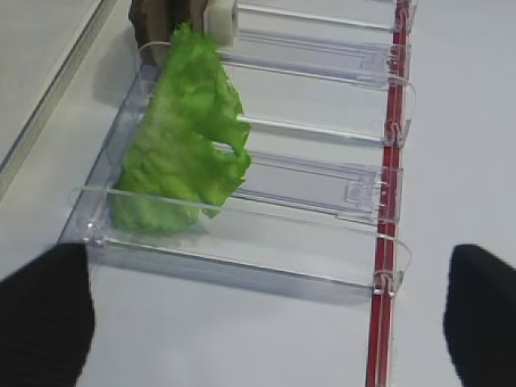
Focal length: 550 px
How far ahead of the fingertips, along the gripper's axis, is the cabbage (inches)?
Roughly 6.9 in.
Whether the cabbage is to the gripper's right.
No
